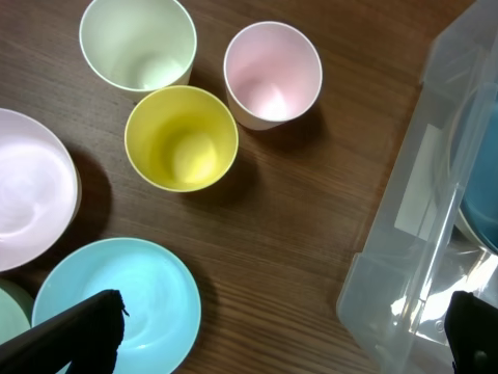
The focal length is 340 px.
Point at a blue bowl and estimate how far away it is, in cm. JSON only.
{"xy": [126, 264], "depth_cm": 29.8}
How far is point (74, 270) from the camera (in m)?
0.263
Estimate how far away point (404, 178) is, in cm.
34.6
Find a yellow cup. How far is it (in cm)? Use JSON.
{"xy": [181, 131], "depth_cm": 31.0}
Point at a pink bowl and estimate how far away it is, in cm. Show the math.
Pixel: (15, 171)
Endpoints: (17, 112), (17, 266)
Size in the image = 266 − 112 = 154 px
Real size ≈ 11.9 cm
Depth = focal length × real size / size in the image = 340 × 11.9 / 154 = 26.3 cm
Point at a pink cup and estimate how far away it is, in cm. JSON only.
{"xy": [273, 72], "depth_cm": 32.1}
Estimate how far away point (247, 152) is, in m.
0.330
